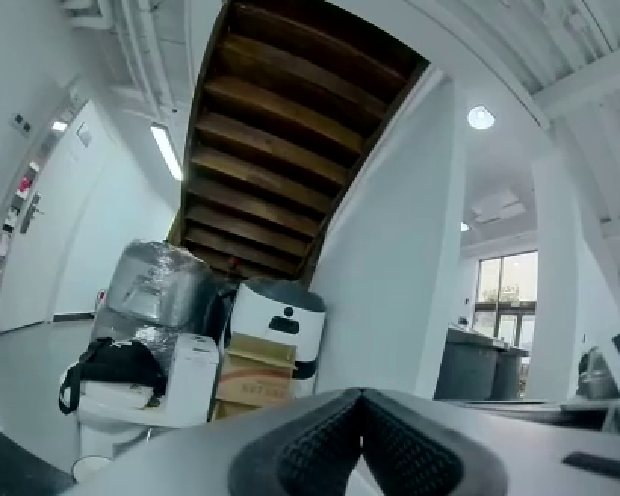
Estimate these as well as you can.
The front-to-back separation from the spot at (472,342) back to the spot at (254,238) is 4.5 feet.
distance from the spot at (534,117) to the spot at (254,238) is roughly 7.7 feet
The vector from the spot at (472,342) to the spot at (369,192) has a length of 4.1 feet.
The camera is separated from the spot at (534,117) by 3.0 feet.
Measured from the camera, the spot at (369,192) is 5.5 feet away.
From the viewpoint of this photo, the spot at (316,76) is 4.2 feet away.
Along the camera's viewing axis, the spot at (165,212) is 13.7 feet out.
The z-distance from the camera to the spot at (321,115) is 4.9 feet.
